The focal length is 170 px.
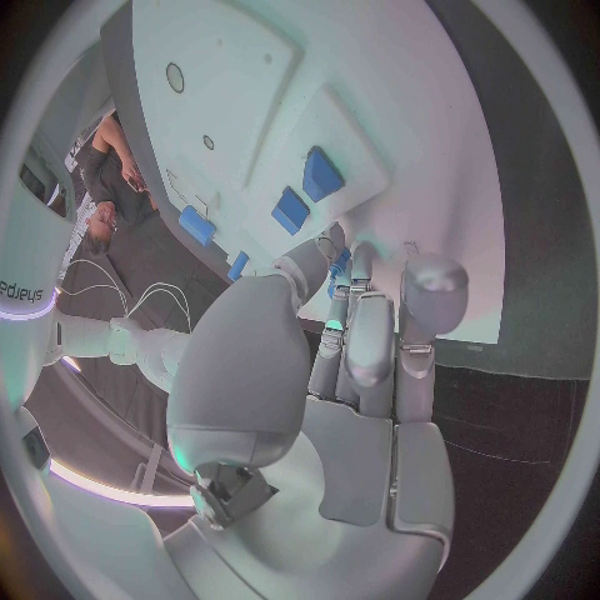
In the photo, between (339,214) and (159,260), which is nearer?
(339,214)

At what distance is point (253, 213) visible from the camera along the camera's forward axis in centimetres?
16.2

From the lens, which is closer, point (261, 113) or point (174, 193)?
point (261, 113)

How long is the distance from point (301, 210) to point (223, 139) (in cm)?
7.5

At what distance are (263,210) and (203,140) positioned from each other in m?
0.076

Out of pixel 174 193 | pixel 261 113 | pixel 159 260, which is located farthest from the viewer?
pixel 159 260

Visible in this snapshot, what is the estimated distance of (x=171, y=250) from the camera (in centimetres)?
108.5

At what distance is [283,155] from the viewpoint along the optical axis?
8.9cm

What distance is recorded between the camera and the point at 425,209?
0.072 meters

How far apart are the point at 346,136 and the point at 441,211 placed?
58 mm

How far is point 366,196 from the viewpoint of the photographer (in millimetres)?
82

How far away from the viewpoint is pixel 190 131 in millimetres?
100

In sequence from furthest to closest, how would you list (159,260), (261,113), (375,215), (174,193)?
(159,260)
(174,193)
(375,215)
(261,113)

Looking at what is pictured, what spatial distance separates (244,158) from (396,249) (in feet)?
0.396

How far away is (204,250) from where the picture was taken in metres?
0.512

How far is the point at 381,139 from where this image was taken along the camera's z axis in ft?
0.197

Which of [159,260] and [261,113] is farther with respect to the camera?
[159,260]

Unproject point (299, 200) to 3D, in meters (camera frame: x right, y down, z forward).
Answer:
(-0.002, -0.055, 0.108)

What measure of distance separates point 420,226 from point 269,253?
17.3 cm

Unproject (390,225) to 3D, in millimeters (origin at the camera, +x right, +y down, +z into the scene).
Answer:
(55, -38, 94)

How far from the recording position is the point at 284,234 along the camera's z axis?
161 mm

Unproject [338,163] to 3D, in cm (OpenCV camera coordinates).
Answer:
(1.8, -5.7, 7.6)
